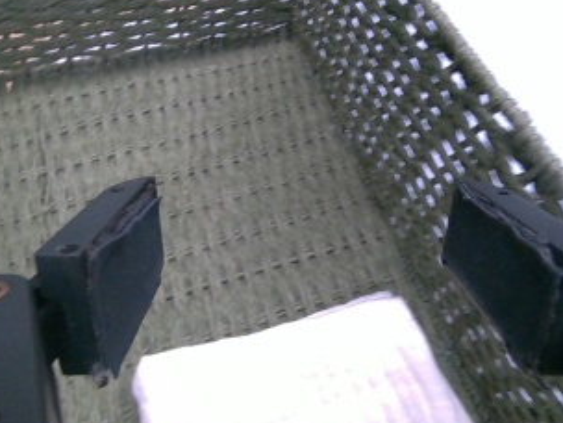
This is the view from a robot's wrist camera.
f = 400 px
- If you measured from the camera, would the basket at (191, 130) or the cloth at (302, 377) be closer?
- The cloth is closest.
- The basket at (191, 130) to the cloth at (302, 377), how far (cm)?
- Close to 16.8cm.
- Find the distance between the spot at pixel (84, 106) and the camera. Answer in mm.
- I'd estimate 269mm.
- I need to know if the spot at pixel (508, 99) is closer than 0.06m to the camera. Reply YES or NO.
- NO
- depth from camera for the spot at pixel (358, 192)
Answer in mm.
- About 254mm.
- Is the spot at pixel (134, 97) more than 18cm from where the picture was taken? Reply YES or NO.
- YES
